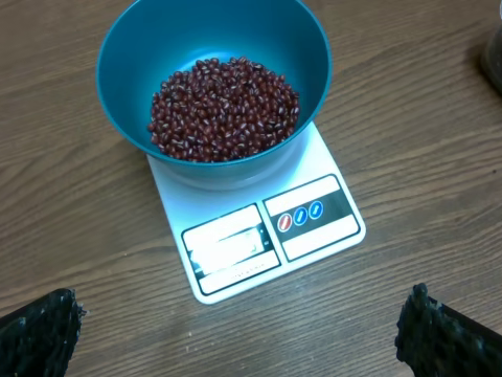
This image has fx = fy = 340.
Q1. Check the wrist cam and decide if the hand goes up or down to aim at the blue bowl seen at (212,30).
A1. It's up.

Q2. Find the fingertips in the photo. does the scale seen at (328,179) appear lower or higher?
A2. The scale seen at (328,179) is higher in the photo.

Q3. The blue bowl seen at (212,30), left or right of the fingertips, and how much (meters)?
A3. My estimate is 0.029 m to the left.

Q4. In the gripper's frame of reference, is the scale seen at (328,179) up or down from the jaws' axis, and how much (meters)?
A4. Shift 0.049 m down.

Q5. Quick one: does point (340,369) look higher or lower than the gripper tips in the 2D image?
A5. In the 2D image, point (340,369) appears lower than the gripper tips.

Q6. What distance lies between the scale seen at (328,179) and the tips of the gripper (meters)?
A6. About 0.215 m.

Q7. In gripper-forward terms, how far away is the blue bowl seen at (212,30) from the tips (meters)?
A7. 0.265 m along the approach axis.

